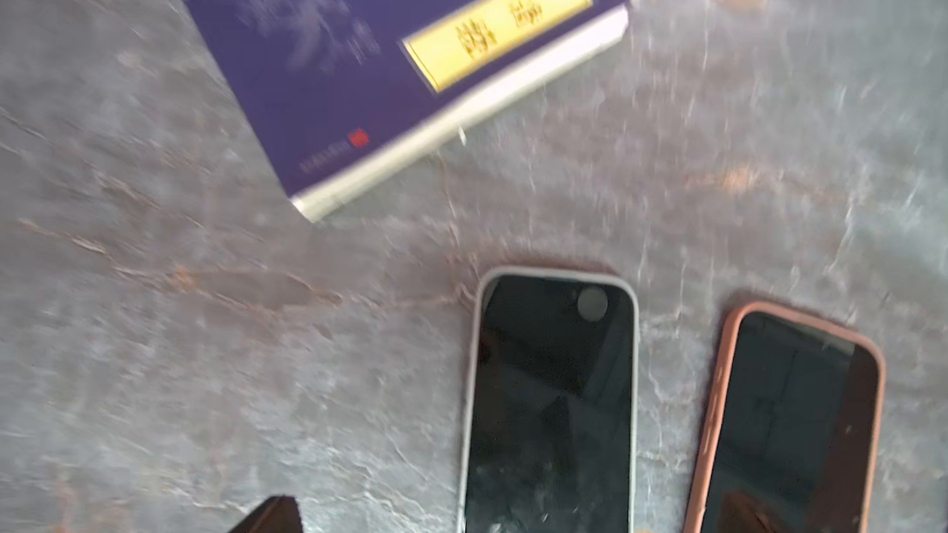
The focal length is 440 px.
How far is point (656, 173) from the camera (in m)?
0.225
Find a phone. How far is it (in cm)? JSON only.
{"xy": [545, 508], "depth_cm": 18.3}
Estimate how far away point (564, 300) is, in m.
0.199
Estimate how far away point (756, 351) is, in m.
0.204
